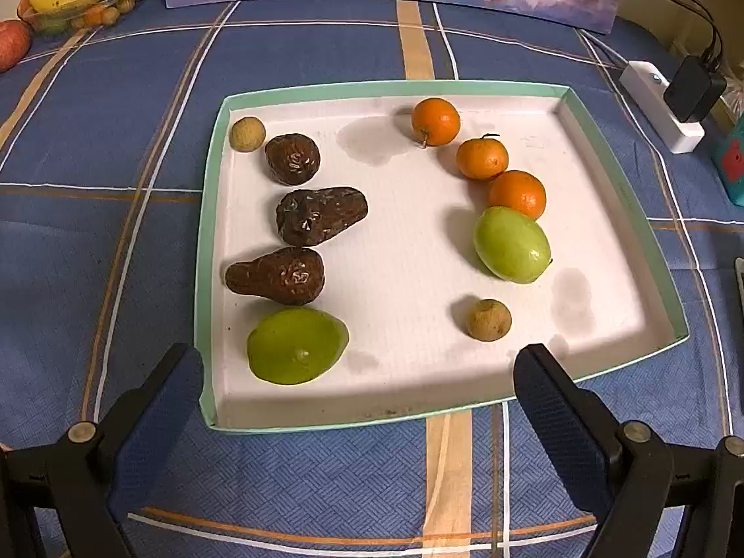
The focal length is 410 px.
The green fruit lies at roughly 18.9 cm from the camera.
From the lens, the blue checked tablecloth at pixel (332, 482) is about 18.0 cm away.
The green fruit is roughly 5.0 cm across.
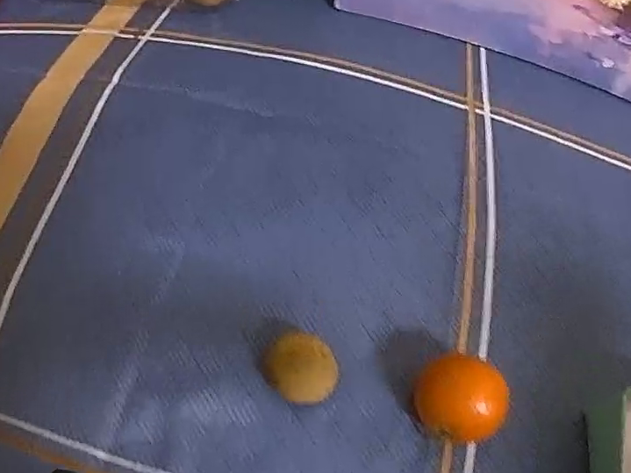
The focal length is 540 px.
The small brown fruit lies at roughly 19.1 cm from the camera.
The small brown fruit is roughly 3.0 cm across.
